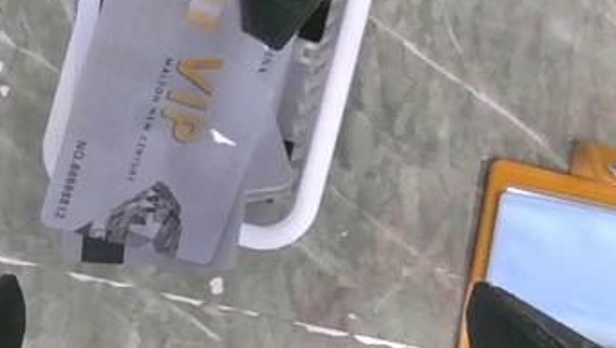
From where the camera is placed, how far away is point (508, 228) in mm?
353

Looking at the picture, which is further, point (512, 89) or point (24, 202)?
point (512, 89)

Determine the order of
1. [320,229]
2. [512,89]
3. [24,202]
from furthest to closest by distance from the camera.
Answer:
1. [512,89]
2. [320,229]
3. [24,202]

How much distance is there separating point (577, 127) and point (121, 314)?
0.747 feet

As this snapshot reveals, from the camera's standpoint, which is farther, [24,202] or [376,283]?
[376,283]

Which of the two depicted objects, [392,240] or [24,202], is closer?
[24,202]

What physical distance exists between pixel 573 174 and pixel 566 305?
0.204 feet

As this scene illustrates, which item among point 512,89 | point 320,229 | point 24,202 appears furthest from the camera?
point 512,89

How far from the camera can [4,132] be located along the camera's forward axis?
32.3 centimetres

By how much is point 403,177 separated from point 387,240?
3.0 centimetres

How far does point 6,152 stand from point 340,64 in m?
0.14

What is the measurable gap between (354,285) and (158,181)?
0.470 feet

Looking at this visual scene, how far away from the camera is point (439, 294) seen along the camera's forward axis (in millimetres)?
353

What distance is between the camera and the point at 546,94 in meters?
0.38

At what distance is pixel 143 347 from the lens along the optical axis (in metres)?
0.32

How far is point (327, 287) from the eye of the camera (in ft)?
1.12

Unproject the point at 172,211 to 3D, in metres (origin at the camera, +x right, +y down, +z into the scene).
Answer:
(-0.040, 0.011, 0.230)

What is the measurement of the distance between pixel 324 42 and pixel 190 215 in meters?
0.13

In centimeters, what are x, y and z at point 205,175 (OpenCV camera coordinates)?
(-3.0, 0.1, 22.9)

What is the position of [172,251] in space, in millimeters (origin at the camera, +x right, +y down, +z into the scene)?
(-41, 24, 235)

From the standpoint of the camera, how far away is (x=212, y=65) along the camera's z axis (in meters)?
0.22

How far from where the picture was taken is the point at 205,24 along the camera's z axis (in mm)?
215

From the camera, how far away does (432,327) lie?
0.35 m
